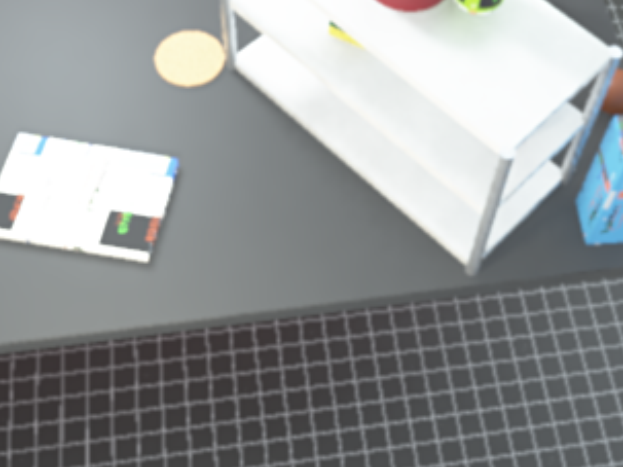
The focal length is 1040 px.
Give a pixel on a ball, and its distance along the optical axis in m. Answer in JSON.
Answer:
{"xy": [621, 93], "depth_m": 1.432}

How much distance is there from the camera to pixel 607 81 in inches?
47.79

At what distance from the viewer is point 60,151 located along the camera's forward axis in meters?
1.43

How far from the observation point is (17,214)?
4.553ft

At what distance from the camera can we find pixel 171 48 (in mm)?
1531

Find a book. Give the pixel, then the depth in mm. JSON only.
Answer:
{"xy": [81, 198], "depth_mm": 1400}

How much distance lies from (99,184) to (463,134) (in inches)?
19.32

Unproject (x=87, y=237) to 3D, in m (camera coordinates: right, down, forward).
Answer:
(-0.287, 0.003, 1.373)

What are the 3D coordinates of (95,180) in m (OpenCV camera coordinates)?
(-0.287, -0.073, 1.413)

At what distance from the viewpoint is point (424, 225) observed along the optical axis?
4.547 feet

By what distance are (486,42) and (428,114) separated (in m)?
0.15

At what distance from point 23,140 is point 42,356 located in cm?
93.7

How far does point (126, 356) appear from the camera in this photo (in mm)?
2278

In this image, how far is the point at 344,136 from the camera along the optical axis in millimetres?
1446

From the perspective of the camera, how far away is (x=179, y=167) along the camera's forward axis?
143.9 centimetres
